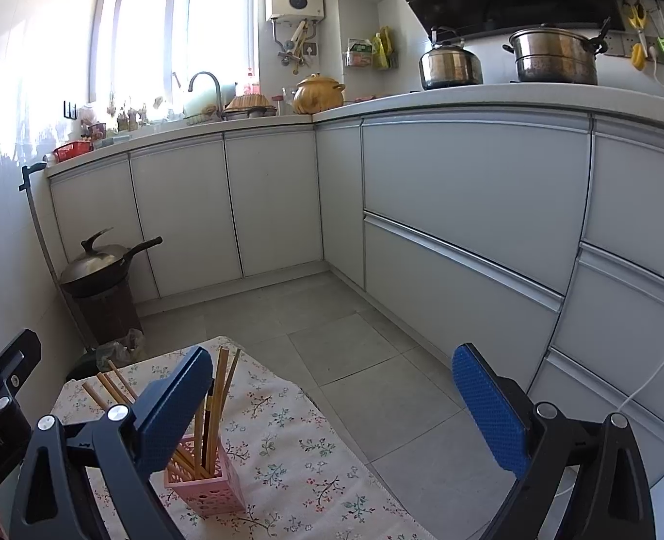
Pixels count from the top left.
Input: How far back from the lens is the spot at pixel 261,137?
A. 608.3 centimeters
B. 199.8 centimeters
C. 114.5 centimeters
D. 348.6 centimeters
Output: C
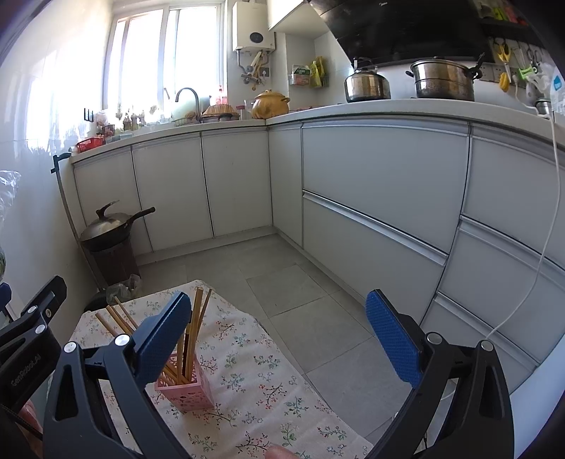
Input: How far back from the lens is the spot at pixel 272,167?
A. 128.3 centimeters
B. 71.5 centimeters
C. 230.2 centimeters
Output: A
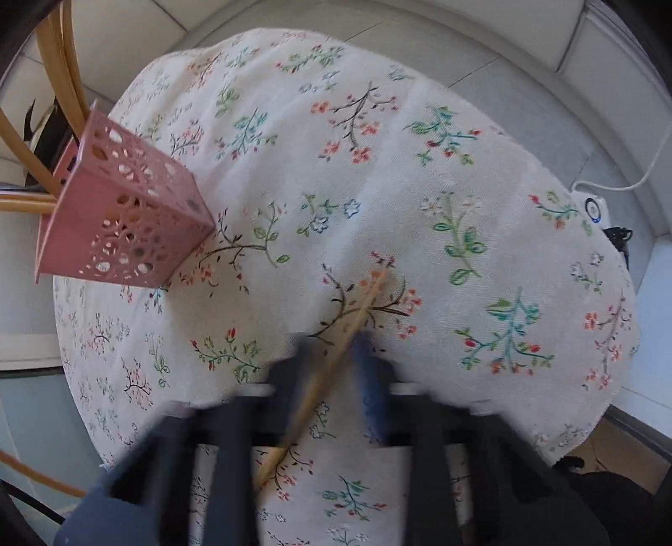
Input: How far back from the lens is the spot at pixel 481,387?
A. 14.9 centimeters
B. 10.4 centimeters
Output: B
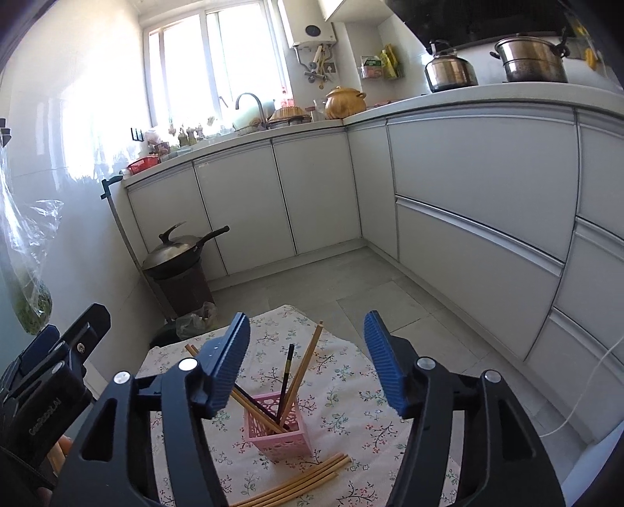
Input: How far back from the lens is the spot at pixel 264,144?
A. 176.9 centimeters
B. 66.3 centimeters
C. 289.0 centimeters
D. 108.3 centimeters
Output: D
